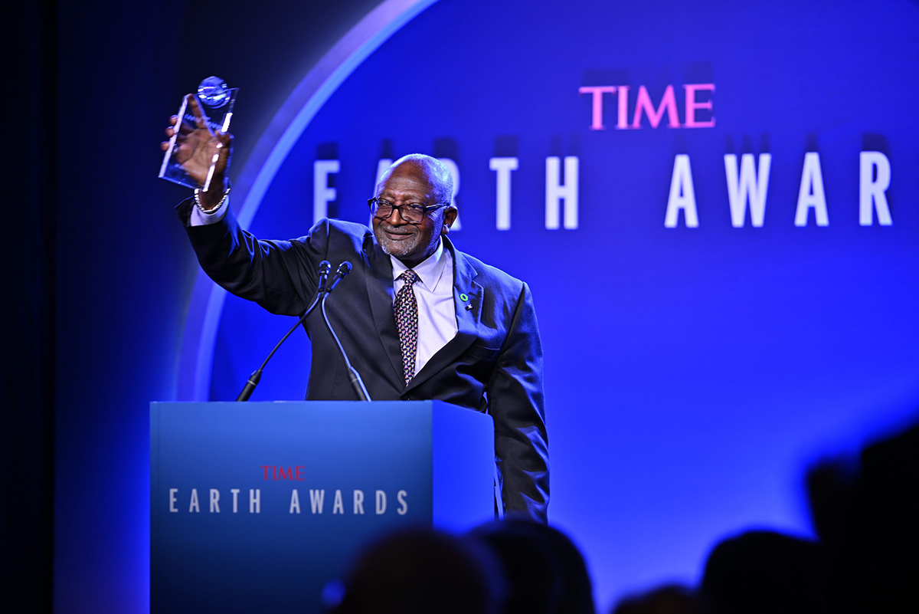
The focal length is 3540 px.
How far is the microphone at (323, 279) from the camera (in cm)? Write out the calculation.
Edges: (327, 260), (318, 292)
True span across the line of sight: about 6.1 cm
Span in the image = sqrt((327 - 318)^2 + (292 - 260)^2) = 33 px
Distance from the camera = focal length * true span / span in the image = 3540 * 6.1 / 33 = 654.4 cm
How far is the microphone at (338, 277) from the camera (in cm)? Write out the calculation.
Edges: (349, 262), (326, 291)
True span across the line of sight: about 7.0 cm
Span in the image = sqrt((349 - 326)^2 + (291 - 262)^2) = 37 px
Distance from the camera = focal length * true span / span in the image = 3540 * 7.0 / 37 = 669.7 cm
